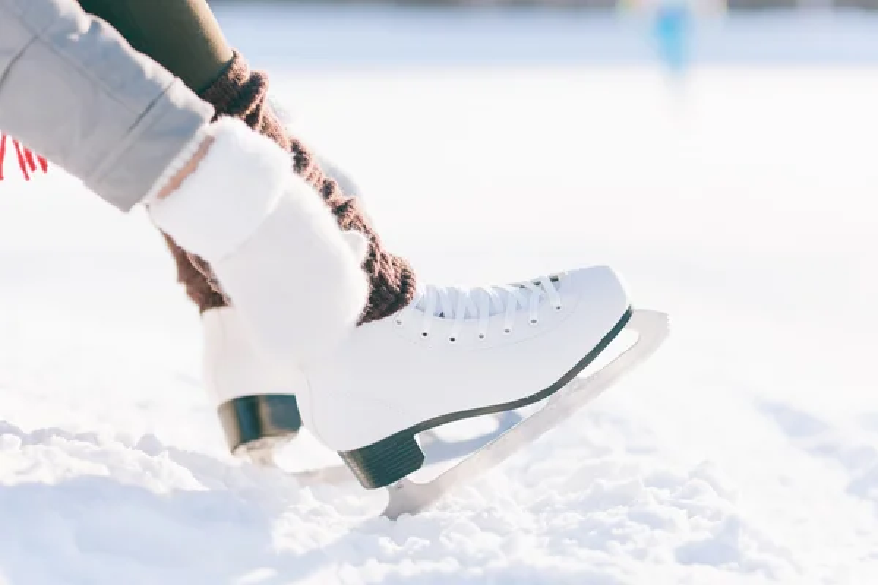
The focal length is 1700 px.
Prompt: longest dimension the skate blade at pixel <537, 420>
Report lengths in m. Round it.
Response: About 0.3 m.

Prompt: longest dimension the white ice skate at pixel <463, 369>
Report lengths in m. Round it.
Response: About 0.3 m.

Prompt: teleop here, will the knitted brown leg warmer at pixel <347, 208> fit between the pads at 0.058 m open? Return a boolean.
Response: False

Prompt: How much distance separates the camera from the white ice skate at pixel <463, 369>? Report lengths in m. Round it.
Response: About 1.3 m.

